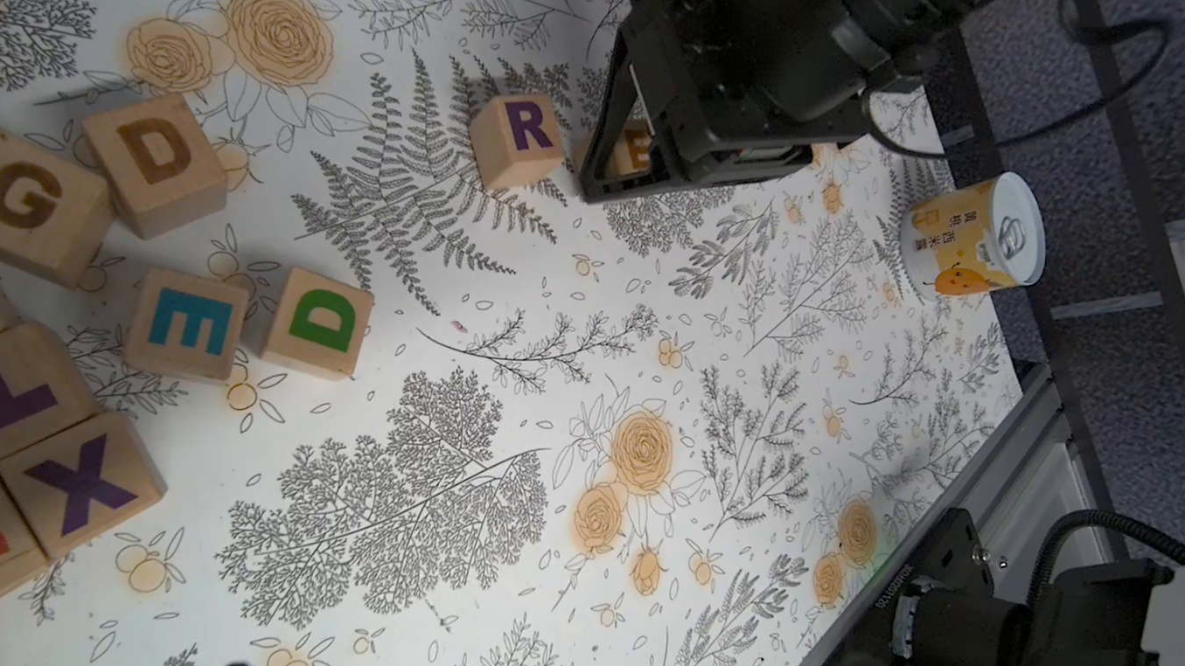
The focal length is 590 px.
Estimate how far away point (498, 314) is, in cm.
27.1
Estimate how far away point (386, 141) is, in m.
0.254
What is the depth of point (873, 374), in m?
0.409
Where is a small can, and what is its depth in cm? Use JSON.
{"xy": [972, 237], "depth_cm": 40.4}
